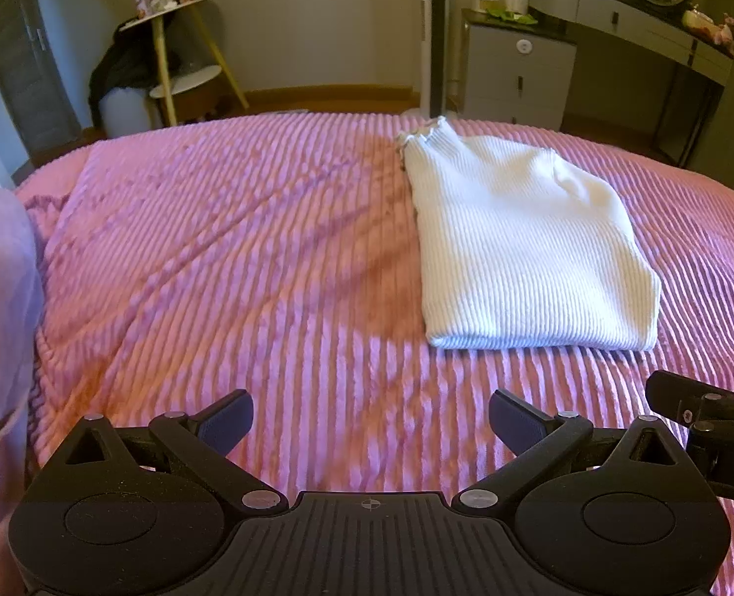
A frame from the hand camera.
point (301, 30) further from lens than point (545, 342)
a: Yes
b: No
a
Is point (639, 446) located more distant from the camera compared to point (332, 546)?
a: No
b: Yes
b
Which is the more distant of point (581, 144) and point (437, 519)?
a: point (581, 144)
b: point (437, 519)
a
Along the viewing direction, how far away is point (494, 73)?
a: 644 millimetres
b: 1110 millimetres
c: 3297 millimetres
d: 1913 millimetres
b
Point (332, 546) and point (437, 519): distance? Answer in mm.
19 millimetres
